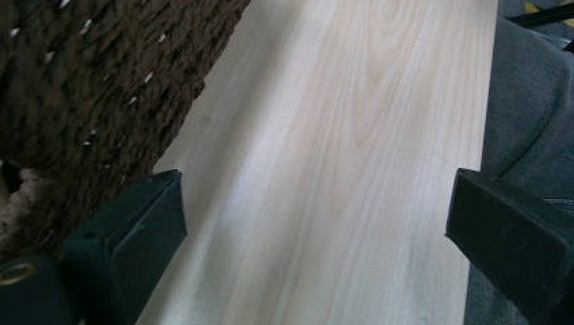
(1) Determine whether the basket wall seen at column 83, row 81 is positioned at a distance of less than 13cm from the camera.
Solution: Yep
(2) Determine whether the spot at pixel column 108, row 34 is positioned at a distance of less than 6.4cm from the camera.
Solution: Nope
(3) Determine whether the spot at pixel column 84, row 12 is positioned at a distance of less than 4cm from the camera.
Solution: Nope
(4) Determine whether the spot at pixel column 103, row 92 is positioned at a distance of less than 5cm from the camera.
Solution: Nope
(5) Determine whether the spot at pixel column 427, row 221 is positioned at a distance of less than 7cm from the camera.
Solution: Nope
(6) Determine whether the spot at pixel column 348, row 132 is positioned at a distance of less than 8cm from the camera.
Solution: Nope
